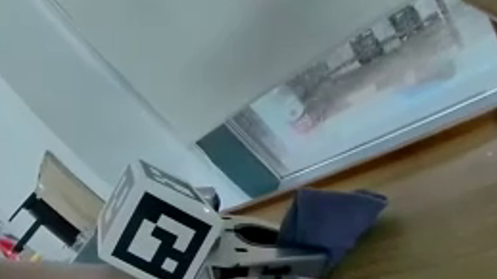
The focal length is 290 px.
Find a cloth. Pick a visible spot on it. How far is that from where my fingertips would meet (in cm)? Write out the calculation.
Where the fingertips would meet: at (266, 272), depth: about 10.7 cm
Cloth: at (329, 222), depth: about 26.7 cm
Forward = object depth - fingertip depth = 26.7 - 10.7 = 16.0 cm
Right of the fingertips: about 5.0 cm
Down from the fingertips: about 2.9 cm
Distance = sqrt(forward^2 + right^2 + down^2) = sqrt(16.0^2 + 5.0^2 + 2.9^2) = 17.0 cm
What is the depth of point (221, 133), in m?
0.850
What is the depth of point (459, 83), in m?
0.644
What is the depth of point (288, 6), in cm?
45.6
